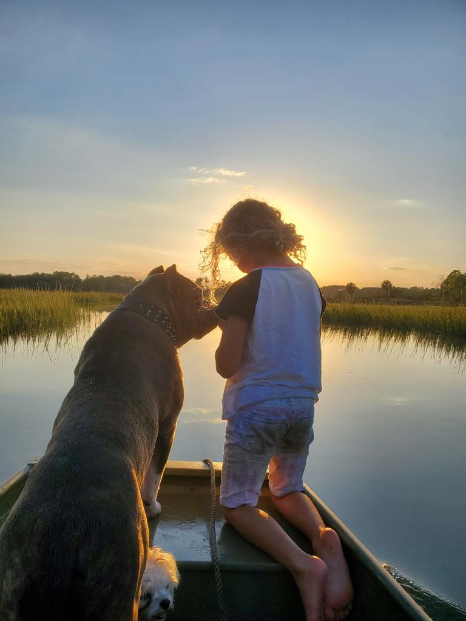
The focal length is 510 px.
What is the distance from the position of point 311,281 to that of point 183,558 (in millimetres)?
1699

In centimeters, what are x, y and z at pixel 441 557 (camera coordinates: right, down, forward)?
(145, 171, 355)

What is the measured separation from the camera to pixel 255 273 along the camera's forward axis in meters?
2.98

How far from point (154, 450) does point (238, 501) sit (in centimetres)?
56

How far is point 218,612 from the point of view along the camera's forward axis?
2.61 meters

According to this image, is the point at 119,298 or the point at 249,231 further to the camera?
the point at 119,298

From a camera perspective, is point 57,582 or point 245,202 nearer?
point 57,582

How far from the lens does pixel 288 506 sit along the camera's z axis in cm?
311

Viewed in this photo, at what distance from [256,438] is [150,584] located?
0.93 m

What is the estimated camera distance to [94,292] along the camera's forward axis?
24.9 meters

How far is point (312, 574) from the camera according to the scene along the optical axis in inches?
97.0

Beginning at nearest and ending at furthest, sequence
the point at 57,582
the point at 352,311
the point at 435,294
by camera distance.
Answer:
the point at 57,582, the point at 352,311, the point at 435,294

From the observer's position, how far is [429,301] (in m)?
30.4

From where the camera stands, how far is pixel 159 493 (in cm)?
348

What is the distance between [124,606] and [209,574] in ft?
3.60

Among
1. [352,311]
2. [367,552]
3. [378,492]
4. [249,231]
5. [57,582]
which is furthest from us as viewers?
[352,311]

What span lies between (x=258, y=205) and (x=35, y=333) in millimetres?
11348

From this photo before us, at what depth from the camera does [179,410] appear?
3.10 metres

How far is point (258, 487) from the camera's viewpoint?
2938 mm

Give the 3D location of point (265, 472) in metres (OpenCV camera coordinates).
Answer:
(0.19, 0.95, 2.99)

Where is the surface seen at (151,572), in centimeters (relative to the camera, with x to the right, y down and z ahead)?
(-35, 112, 219)

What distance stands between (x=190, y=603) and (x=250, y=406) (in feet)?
3.37
